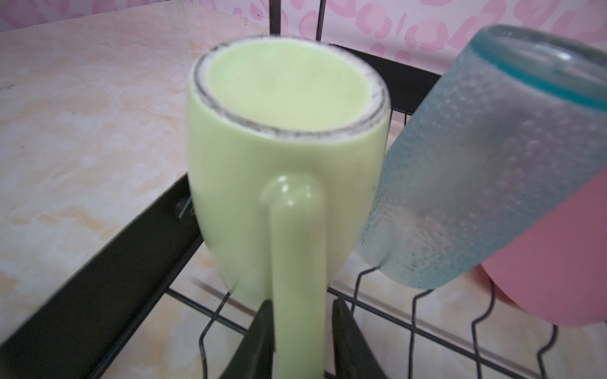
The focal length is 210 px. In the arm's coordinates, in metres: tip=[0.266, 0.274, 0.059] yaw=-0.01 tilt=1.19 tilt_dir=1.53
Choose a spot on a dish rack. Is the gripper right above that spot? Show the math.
Dish rack: pixel (83, 327)
Going straight down, the gripper lands at: (291, 334)
Gap right in the picture ~ -0.085 m
Gap up in the picture ~ -0.007 m (measured in the arm's xy plane; from this camera angle, the point appears above the landing spot)
Picture right, in the arm's axes = (cos(yaw), sin(yaw)) = (cos(-0.01), sin(-0.01)) = (1.000, -0.010)
Picture up, in the arm's axes = (-sin(yaw), cos(yaw)) = (0.010, 1.000)
Move = gap right * picture right + gap up * picture up = -0.085 * (1.000, -0.010) + (-0.007) * (0.010, 1.000) = (-0.085, -0.006) m
New position = tip + move = (0.266, 0.274) + (-0.085, -0.006) = (0.181, 0.268) m
Distance to move = sqrt((-0.085)**2 + (-0.006)**2) = 0.085 m
Lined up (within 0.02 m)? 0.085 >= 0.02, so no
